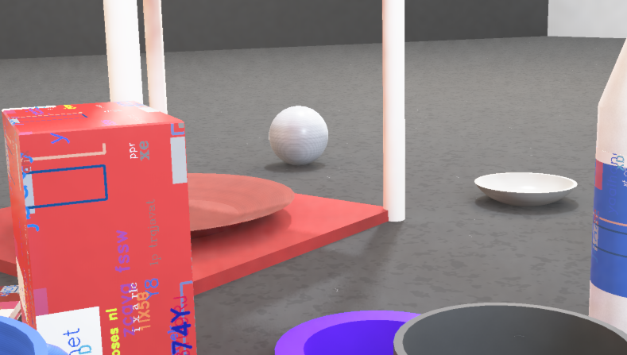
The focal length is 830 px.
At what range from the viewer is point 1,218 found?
30.01 inches

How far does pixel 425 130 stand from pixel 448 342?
101.9 cm

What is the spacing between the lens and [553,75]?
228.2 cm

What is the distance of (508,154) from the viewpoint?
108.6 centimetres

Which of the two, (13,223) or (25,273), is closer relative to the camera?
(25,273)

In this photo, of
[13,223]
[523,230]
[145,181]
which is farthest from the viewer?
[523,230]

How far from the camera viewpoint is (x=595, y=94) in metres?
1.780

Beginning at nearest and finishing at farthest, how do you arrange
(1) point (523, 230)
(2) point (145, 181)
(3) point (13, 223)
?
(2) point (145, 181) < (3) point (13, 223) < (1) point (523, 230)

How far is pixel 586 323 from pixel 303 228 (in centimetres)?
42.1

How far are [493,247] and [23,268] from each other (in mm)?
396

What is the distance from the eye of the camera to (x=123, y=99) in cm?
49.8

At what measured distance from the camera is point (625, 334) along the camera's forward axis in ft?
0.922

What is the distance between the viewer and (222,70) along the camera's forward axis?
9.109 ft

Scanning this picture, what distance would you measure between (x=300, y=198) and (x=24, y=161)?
49.0cm

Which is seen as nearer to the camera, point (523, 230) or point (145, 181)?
point (145, 181)

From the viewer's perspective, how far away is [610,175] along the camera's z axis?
43.2cm

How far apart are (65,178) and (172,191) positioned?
0.152 feet

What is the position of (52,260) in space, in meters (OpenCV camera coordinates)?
(-0.110, 0.035, 0.349)

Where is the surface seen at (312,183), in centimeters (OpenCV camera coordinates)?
(-0.1, 0.6, 93.5)

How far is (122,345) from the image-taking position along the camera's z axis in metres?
0.368

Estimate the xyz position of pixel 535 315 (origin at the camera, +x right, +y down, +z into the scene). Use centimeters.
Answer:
(8.2, 5.1, 30.8)

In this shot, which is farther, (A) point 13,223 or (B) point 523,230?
(B) point 523,230

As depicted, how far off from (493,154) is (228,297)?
609 mm
